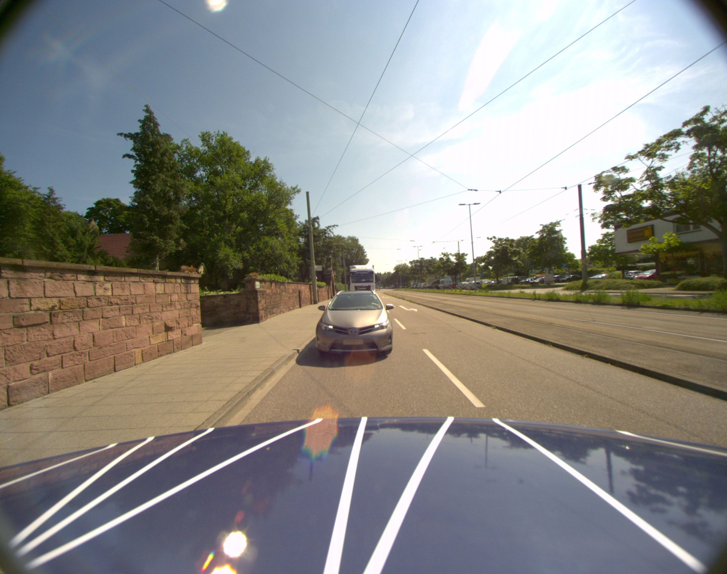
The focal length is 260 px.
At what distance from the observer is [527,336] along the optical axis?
7371 mm

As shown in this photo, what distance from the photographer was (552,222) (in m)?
39.3

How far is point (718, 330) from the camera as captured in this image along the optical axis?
6.76 metres

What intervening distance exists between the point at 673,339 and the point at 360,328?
24.6 feet

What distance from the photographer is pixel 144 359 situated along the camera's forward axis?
5361 mm

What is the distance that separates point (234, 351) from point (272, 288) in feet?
24.2

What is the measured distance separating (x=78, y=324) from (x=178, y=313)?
224 centimetres

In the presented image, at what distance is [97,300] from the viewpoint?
4490 mm

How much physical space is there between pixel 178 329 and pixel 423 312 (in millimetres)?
12031

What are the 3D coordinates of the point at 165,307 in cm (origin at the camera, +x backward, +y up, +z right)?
(-603, -43, -470)

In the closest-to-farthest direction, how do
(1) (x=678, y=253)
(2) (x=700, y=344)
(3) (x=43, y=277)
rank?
1. (3) (x=43, y=277)
2. (2) (x=700, y=344)
3. (1) (x=678, y=253)

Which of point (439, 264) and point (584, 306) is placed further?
point (439, 264)

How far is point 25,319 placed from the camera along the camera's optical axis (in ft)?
11.6

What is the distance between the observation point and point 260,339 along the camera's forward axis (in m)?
8.52

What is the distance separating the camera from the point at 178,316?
21.1ft

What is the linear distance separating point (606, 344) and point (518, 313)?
21.0 feet

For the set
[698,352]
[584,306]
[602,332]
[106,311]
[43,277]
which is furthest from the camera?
[584,306]

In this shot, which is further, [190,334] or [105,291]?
[190,334]

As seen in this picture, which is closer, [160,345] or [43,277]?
[43,277]

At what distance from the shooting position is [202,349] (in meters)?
7.23

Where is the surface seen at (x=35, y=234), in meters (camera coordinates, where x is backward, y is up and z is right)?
(-24.29, 5.30, -31.35)

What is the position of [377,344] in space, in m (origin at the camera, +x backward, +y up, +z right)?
(-5.49, -1.17, 0.27)

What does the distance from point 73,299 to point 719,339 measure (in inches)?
509
